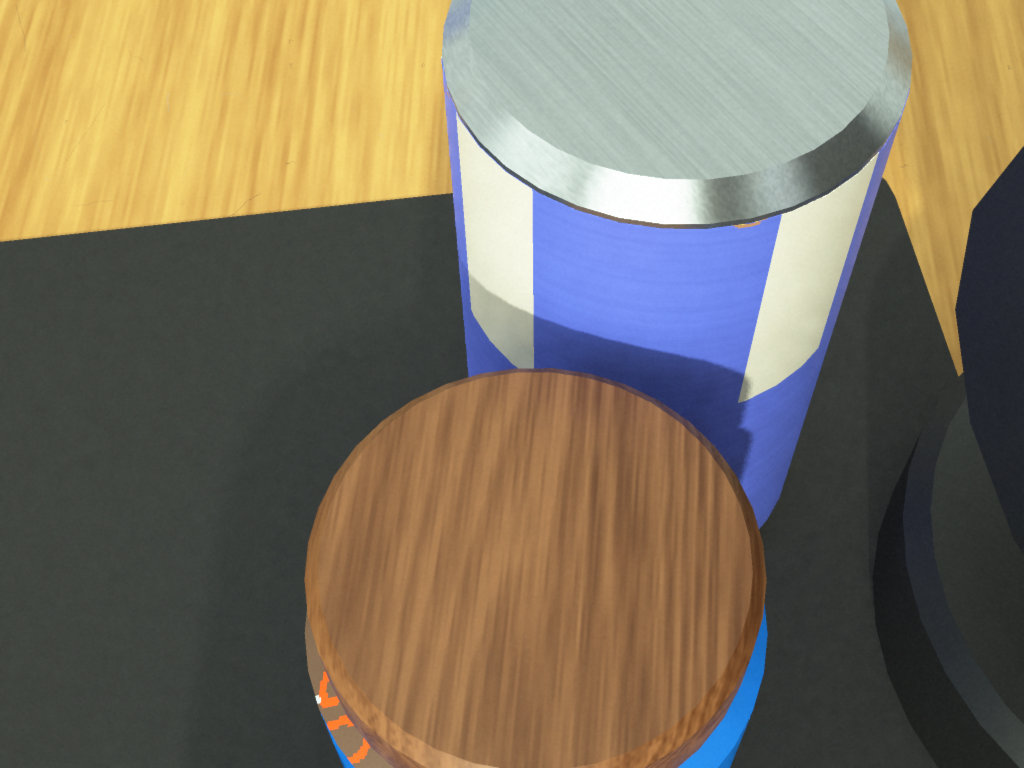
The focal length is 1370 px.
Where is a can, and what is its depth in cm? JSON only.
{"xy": [671, 196], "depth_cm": 17.5}
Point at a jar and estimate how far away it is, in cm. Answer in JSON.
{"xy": [535, 584], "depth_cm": 17.5}
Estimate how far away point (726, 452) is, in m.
0.232
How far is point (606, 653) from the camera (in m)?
0.170
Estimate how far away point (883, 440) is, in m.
0.294
